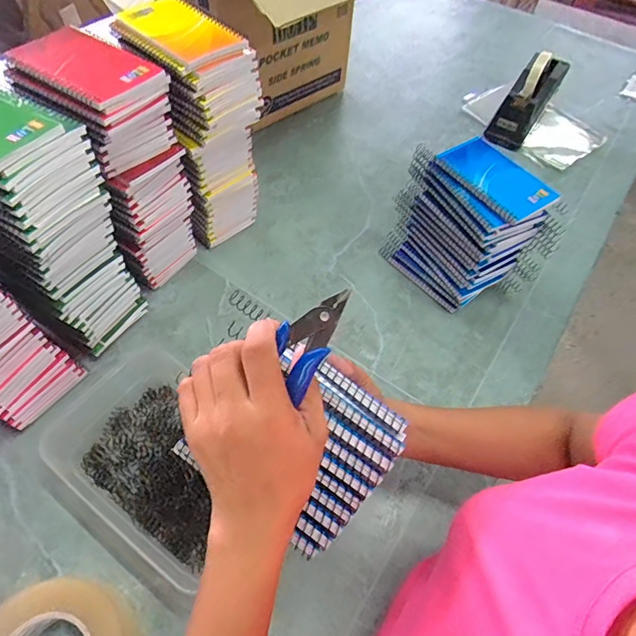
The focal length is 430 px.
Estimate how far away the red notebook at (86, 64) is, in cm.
42.0
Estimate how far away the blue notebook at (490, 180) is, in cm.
51.5
